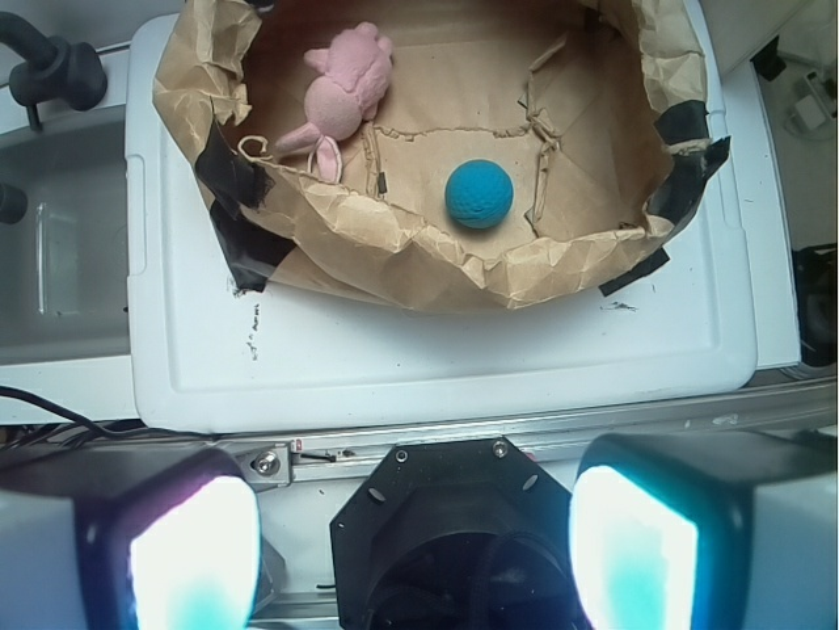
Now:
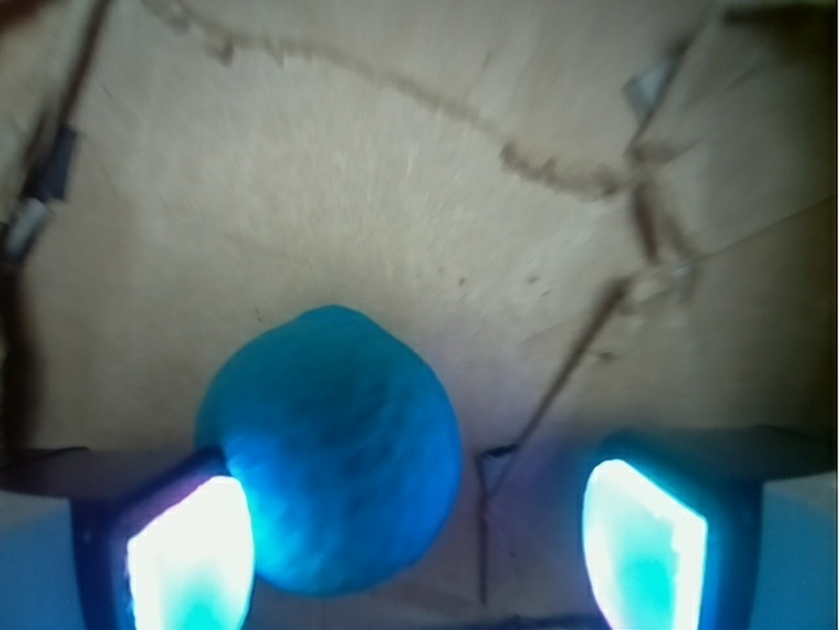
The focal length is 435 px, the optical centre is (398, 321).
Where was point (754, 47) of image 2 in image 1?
[549, 71]
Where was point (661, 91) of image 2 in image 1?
[527, 99]
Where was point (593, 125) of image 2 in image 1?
[512, 117]
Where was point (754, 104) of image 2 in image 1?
[556, 87]
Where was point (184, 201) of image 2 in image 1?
[417, 181]
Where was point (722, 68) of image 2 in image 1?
[542, 83]
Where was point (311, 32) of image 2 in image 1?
[430, 127]
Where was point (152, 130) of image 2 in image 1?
[402, 167]
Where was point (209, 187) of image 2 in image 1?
[422, 174]
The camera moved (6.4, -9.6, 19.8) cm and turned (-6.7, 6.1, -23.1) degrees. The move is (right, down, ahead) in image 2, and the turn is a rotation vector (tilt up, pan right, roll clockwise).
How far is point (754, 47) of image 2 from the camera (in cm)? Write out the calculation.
Same point in image 1: (549, 71)
Lens distortion: too large to triangulate
Depth by eye ≈ 7.9 cm
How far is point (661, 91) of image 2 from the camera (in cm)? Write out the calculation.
Same point in image 1: (527, 99)
Lens distortion: too large to triangulate
Depth by eye ≈ 8.0 cm
